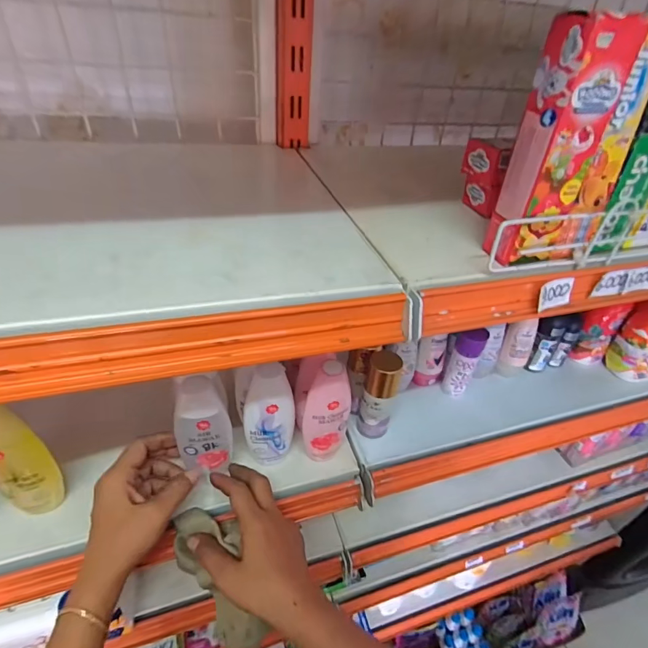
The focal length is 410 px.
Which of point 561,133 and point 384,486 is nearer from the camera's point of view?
point 561,133

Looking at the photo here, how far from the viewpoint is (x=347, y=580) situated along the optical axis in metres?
0.724

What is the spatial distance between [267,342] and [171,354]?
0.190 ft

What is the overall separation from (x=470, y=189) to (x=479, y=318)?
0.166 metres

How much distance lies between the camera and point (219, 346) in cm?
25.6

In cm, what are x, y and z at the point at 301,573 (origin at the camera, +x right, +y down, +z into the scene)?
(-1.9, 21.7, 35.0)

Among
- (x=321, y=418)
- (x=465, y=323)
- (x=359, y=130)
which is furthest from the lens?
(x=359, y=130)

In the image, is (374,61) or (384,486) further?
(374,61)

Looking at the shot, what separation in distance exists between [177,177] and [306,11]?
0.274 m

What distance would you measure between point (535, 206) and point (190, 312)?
25.0 centimetres

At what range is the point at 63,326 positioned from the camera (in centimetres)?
22.4

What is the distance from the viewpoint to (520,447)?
1.732ft

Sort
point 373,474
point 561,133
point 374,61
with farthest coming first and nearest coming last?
point 374,61 > point 373,474 > point 561,133

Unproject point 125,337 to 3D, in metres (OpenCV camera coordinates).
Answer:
(-0.114, 0.008, 0.238)

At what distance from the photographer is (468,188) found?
16.45 inches

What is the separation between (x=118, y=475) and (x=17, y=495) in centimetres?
9.5

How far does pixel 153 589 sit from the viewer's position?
0.517 metres

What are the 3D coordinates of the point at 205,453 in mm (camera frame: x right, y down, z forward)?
(-113, 124, 393)

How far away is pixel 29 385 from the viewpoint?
233mm

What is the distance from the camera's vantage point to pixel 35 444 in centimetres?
35.6

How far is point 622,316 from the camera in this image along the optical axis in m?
0.574

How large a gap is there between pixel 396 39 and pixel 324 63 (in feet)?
0.409
